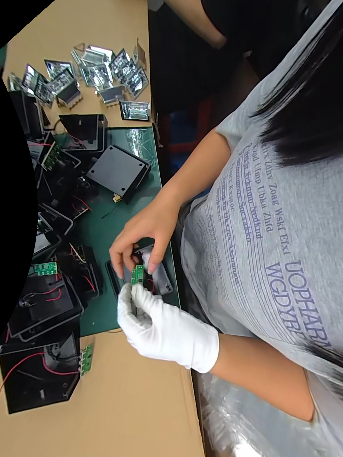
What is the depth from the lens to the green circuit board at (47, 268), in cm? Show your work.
Opposite edges: (33, 270), (57, 268)
True span across the view ≈ 3.5 cm
Apparent span = √((57 - 33)² + (270 - 268)²) = 24 px
Focal length ≈ 170 px
Depth = focal length × true span / apparent span = 170 × 3.5 / 24 = 24.8 cm
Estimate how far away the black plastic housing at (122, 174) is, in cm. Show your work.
Opposite edges: (97, 159), (139, 186)
True span across the view ≈ 10.0 cm
Apparent span = √((139 - 97)² + (186 - 159)²) = 50 px
Depth = focal length × true span / apparent span = 170 × 10.0 / 50 = 34.0 cm
